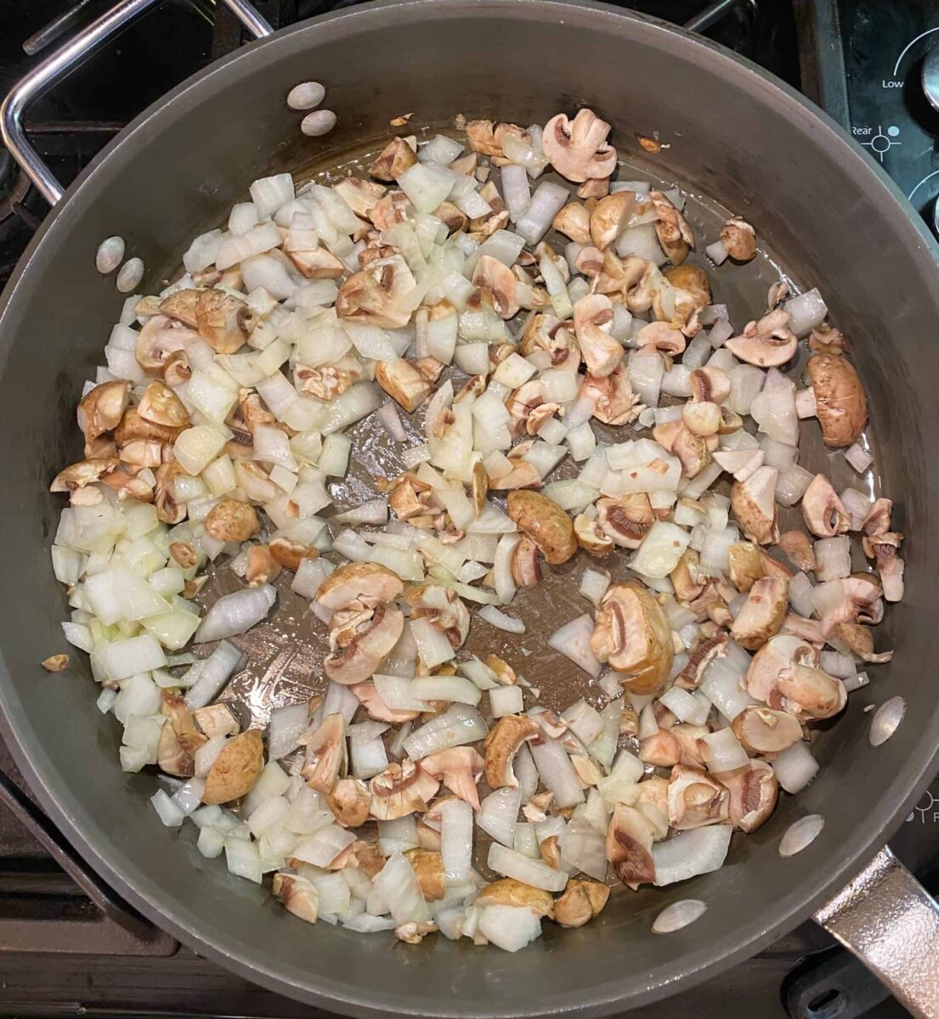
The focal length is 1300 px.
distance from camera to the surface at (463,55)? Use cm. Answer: 43.0 centimeters
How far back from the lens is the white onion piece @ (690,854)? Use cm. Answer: 40.7 centimeters
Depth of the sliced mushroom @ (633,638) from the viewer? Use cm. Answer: 40.5 centimeters
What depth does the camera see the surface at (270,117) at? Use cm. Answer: 43.4 centimeters
